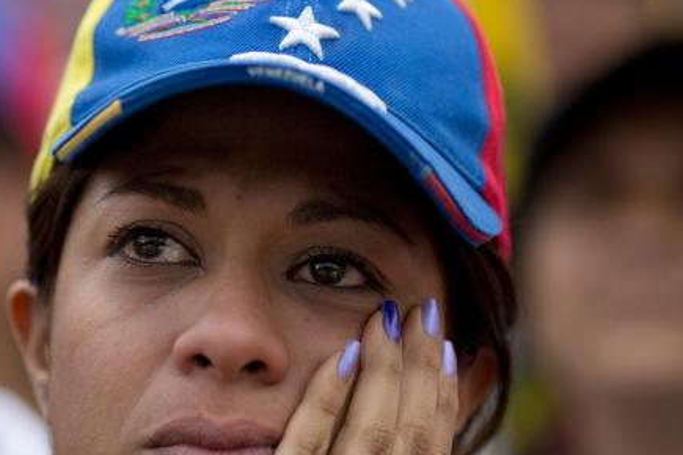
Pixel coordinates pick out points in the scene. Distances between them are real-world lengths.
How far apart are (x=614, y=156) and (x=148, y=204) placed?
95.0 inches

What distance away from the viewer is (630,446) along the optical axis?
4.82 metres

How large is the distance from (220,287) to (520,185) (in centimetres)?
265

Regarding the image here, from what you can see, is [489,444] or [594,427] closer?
[489,444]

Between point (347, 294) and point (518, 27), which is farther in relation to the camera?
point (518, 27)

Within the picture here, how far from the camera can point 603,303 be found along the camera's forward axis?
15.8ft

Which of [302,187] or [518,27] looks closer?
[302,187]

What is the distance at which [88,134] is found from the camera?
2550mm

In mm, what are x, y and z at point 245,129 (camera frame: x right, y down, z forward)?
(-109, -112, 2545)

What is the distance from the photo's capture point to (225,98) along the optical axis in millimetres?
2558

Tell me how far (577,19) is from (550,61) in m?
0.18

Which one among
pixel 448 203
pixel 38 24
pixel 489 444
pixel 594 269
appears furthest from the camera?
pixel 38 24

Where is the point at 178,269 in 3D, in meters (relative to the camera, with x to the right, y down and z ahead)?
(-0.19, 0.05, 2.55)

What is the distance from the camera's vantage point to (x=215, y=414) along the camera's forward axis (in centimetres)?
246

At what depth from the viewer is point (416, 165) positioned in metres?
2.49

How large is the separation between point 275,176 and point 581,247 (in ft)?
7.94

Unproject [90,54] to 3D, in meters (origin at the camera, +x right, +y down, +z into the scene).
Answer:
(-0.30, -0.21, 2.68)

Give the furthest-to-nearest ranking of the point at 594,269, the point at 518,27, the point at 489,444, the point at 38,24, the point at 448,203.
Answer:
the point at 38,24 > the point at 518,27 > the point at 594,269 > the point at 489,444 > the point at 448,203

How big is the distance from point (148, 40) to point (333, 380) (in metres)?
0.45

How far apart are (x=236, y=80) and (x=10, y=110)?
337cm

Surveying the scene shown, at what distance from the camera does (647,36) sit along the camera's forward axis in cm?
491

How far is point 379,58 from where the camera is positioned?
2568mm

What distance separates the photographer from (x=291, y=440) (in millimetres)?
2478
